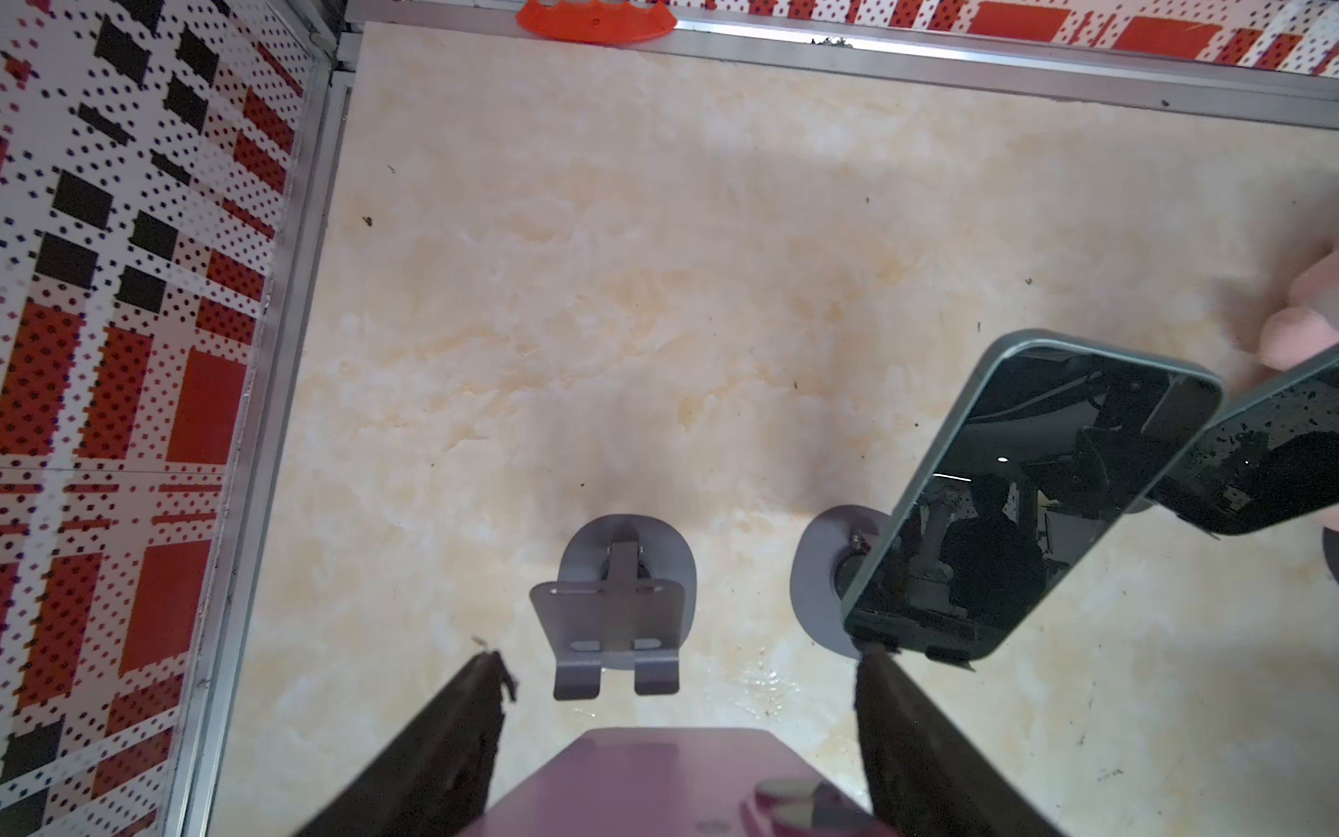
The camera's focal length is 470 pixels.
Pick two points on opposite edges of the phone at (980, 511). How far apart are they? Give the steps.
True size ≈ 15.2 cm
Edge pixels: (856, 644), (1131, 352)
Apparent size = √((1131 − 856)² + (644 − 352)²) = 401 px
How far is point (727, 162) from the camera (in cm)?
32.3
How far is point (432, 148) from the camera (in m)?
0.317
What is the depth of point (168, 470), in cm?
29.1
